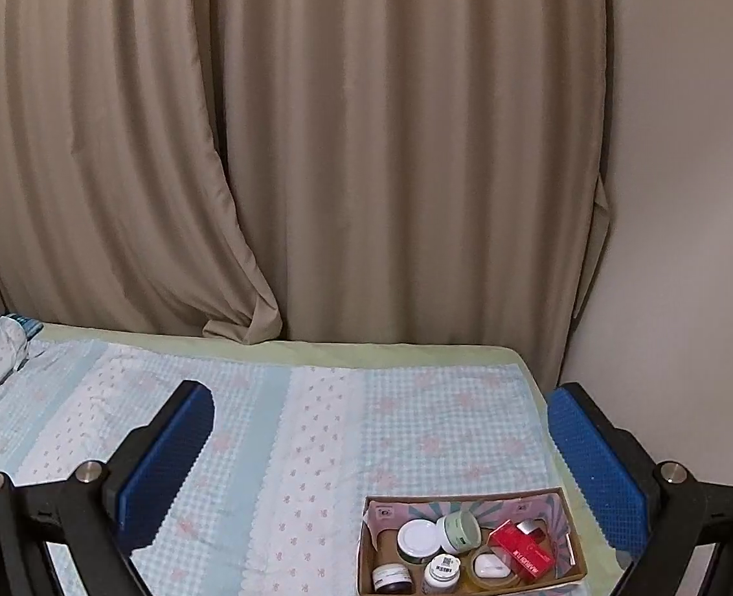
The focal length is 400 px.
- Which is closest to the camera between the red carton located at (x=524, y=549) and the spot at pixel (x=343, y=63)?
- The red carton located at (x=524, y=549).
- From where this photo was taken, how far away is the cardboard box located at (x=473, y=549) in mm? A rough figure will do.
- Roughly 488 millimetres.
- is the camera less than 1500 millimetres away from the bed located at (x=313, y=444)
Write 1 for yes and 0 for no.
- 1
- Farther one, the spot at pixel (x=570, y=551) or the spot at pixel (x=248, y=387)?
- The spot at pixel (x=248, y=387).
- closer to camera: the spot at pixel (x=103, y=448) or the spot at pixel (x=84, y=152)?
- The spot at pixel (x=103, y=448).
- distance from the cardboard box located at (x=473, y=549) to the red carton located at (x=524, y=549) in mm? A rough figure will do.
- Roughly 83 millimetres.
